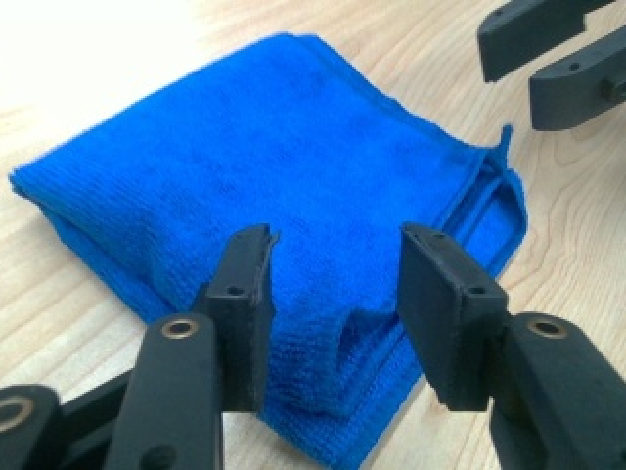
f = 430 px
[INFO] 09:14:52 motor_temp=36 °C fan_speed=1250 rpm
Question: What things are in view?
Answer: Blue cloth, black gripper fingers, wooden surface

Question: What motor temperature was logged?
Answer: 36 °C

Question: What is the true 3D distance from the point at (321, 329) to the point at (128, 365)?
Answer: 69 millimetres

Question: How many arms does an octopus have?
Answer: Eight arms

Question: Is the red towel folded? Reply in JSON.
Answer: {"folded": true, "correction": "the towel is blue, not red"}

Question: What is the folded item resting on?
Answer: The folded cloth is on a light wood-grain surface.

